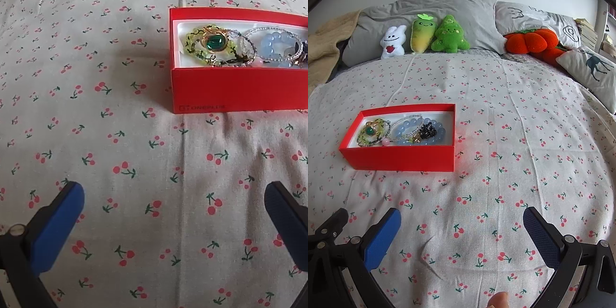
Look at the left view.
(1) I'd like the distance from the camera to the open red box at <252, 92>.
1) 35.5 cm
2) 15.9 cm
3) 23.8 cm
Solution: 2)
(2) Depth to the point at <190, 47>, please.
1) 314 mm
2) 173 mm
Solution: 2)
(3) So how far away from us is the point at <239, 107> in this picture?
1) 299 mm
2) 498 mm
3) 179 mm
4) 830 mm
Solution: 3)
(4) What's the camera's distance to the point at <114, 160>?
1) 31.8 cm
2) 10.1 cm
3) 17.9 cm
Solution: 3)
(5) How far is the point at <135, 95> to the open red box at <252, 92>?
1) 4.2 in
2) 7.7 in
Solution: 1)
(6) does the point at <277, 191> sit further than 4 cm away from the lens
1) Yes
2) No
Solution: 1)
